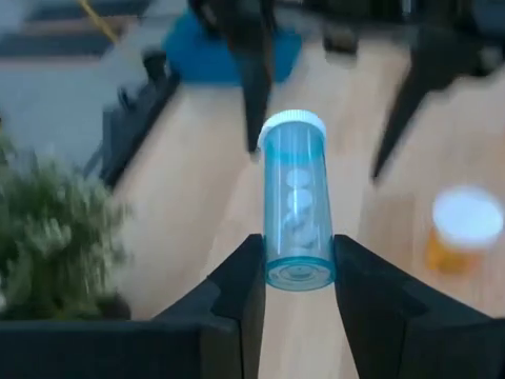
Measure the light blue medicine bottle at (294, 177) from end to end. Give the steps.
Real size ≈ 6.5 cm
Opposite edges: (290, 109), (301, 290)
Apparent size = sqrt((301 - 290)^2 + (290 - 109)^2) = 181 px
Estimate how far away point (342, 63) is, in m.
0.472
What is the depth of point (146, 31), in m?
2.532
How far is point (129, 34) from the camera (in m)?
2.558
